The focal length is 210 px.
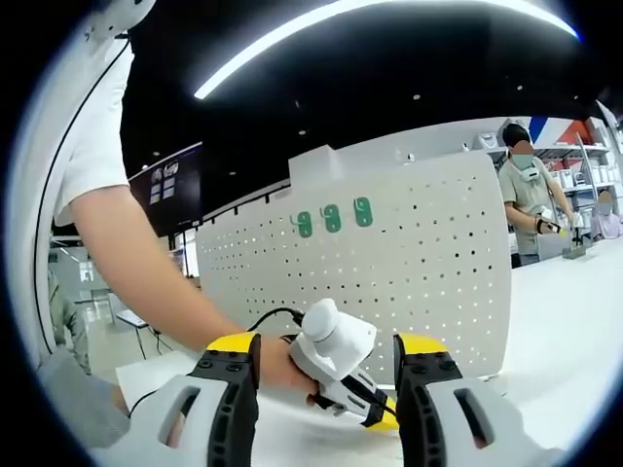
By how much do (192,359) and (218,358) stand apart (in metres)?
0.570

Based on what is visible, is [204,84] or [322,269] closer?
[322,269]

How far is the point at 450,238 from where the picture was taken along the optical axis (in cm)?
25.0

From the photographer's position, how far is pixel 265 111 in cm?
218.8

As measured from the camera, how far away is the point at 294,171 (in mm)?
3125

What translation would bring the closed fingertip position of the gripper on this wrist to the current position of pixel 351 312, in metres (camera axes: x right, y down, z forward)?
(0.037, 0.065, 0.190)

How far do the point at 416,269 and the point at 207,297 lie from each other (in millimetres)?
534

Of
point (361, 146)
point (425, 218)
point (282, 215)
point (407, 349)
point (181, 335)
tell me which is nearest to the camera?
point (407, 349)

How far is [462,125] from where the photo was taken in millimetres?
2048

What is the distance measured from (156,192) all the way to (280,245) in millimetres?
741

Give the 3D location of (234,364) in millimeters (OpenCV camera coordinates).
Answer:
(-38, 54, 71)

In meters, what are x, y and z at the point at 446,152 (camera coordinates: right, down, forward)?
(1.645, -1.145, 2.197)

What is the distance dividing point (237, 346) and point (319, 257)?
10.23 inches

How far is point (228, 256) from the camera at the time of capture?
0.454m

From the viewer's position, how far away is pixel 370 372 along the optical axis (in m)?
0.302

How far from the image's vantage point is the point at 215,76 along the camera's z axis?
117.1 centimetres

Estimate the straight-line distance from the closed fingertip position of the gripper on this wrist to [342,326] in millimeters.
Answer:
49

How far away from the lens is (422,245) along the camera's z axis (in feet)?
0.879

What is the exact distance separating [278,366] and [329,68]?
2.443 m

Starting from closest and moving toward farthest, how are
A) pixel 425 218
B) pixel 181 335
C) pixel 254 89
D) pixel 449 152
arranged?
pixel 181 335 → pixel 425 218 → pixel 254 89 → pixel 449 152

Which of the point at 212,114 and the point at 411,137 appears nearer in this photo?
the point at 212,114

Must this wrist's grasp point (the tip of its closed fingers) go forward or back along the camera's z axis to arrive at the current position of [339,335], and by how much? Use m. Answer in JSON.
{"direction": "forward", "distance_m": 0.036}

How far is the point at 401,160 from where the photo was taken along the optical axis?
6.883 feet

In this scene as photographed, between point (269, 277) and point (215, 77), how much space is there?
1.850 metres

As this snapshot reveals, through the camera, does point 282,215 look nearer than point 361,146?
Yes

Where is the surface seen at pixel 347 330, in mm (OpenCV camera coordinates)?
(23, 84, 174)

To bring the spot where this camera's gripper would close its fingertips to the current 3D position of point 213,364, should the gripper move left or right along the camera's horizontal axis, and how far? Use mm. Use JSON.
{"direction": "left", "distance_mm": 58}
